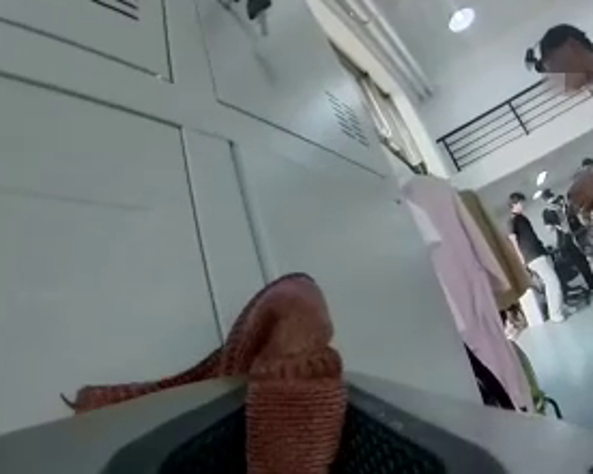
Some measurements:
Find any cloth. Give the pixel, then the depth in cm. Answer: (288,410), 8 cm
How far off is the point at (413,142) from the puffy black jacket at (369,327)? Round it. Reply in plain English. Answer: This image doesn't seem to have a puffy black jacket in it.
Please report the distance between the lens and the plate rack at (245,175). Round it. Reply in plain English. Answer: I don't see a plate rack.
